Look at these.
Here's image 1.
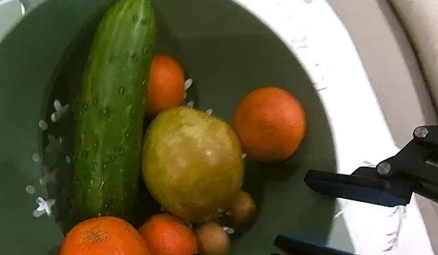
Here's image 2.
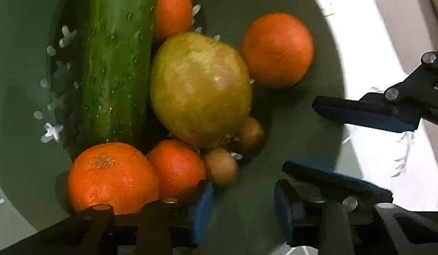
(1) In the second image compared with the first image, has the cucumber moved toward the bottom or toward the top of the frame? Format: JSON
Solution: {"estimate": "toward the top"}
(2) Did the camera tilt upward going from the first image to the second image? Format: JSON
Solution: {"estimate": "no"}
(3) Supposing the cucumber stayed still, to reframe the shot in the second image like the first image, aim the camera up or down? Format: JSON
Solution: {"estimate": "up"}
